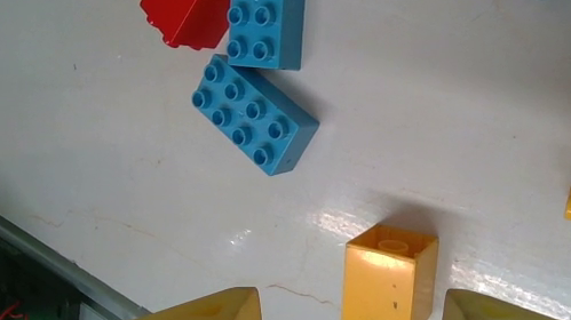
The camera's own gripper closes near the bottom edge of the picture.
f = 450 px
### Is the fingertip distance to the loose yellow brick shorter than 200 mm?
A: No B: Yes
B

